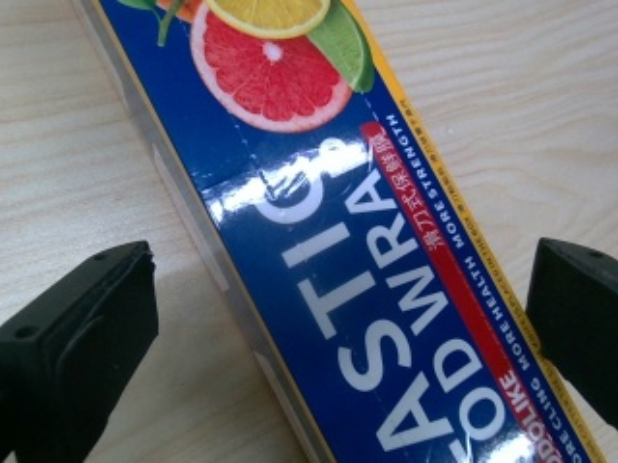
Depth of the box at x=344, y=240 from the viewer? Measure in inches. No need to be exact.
The depth is 3 in.
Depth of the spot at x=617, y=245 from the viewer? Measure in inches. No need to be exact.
The depth is 7 in.
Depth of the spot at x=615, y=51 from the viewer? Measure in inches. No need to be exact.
The depth is 8 in.
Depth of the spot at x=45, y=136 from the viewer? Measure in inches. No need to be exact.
The depth is 5 in.
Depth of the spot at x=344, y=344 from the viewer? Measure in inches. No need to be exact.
The depth is 3 in.
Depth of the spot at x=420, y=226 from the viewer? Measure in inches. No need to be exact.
The depth is 3 in.
